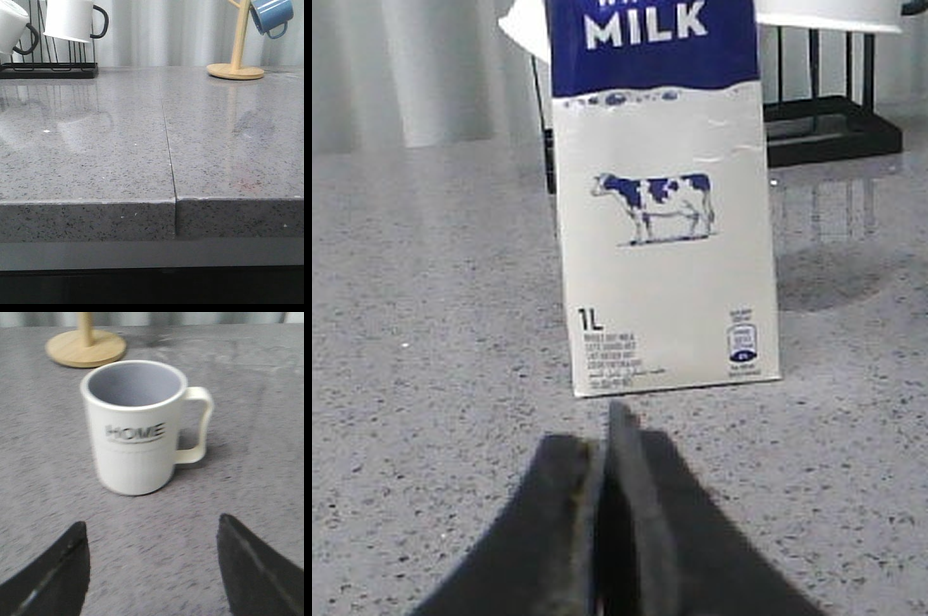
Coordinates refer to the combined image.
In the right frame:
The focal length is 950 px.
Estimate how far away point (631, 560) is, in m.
0.091
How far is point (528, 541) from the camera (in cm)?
8.8
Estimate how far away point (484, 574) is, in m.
0.081
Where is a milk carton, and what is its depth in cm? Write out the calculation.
Location: (658, 125)
Endpoints: (554, 125), (761, 110)
Apparent span = √((761 − 554)² + (125 − 110)²) = 208 px
Physical span ≈ 6.5 cm
Depth = focal length × physical span ÷ apparent span = 950 × 6.5 ÷ 208 = 29.7 cm
